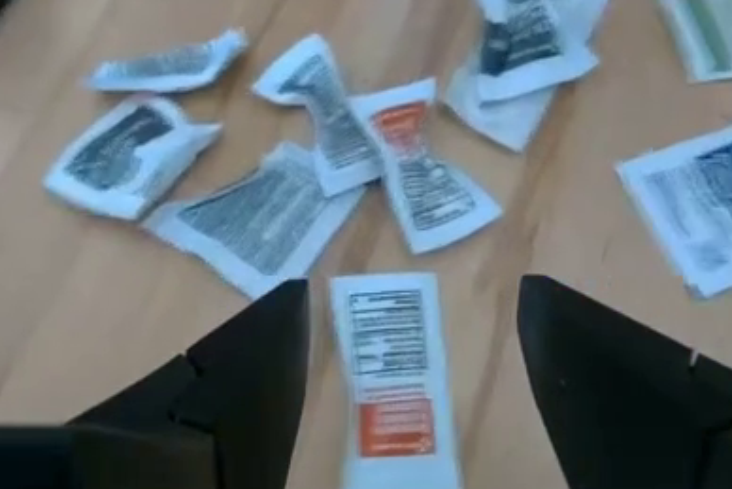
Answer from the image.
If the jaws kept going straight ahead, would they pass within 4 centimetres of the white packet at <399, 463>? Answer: no
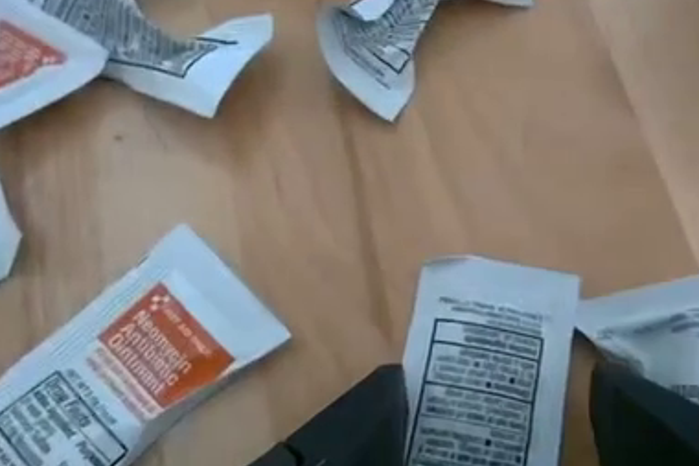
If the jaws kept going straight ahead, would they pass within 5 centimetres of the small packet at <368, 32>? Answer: no
